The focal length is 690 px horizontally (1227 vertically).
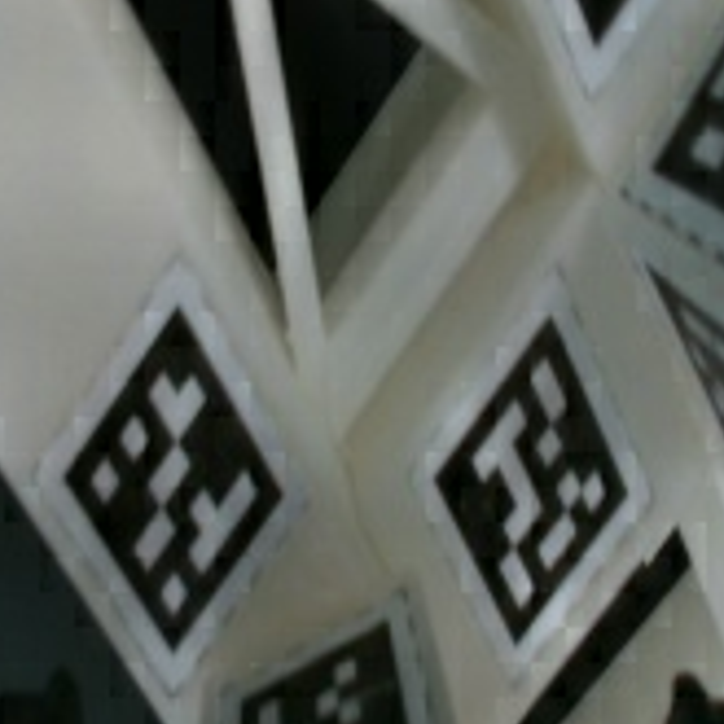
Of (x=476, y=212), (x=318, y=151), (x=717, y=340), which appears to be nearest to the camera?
(x=717, y=340)

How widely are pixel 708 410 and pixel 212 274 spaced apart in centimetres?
6.4

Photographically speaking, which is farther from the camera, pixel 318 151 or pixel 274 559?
pixel 318 151

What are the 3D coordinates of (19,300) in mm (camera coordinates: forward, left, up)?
(84, 42, 4)

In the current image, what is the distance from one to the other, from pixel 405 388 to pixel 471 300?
11 mm

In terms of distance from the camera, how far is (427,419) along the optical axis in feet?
0.305

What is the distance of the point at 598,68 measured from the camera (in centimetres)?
8.9

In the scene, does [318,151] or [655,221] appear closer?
[655,221]

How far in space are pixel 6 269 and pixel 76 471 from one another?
0.016 meters

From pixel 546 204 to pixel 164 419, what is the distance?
0.052 metres

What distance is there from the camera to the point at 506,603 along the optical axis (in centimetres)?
9.9

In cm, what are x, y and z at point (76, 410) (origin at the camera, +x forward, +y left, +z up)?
(8.7, 3.6, -0.3)

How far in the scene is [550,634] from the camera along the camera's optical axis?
100 millimetres

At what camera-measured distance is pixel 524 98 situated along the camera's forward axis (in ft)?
0.308

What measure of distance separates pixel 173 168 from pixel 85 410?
0.021 m

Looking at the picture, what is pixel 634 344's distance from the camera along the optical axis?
0.094 meters

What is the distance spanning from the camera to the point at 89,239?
0.084 meters

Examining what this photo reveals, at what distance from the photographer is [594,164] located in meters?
0.090

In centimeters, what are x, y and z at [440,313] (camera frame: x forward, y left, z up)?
(9.7, -1.1, 0.4)

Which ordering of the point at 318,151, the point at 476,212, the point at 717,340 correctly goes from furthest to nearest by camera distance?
1. the point at 318,151
2. the point at 476,212
3. the point at 717,340

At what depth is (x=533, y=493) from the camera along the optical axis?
0.096 metres
